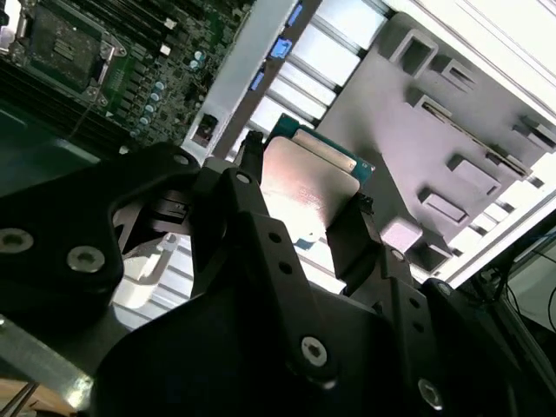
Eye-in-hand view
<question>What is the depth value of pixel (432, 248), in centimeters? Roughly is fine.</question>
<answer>42 centimeters</answer>
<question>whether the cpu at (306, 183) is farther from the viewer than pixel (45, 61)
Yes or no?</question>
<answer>no</answer>
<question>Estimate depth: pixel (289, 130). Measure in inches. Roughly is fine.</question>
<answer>5 inches</answer>
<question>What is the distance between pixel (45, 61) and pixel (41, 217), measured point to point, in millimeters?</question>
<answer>344 millimeters</answer>
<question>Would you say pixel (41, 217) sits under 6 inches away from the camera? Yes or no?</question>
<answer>yes</answer>
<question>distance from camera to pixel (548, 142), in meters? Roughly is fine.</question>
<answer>0.33 meters</answer>
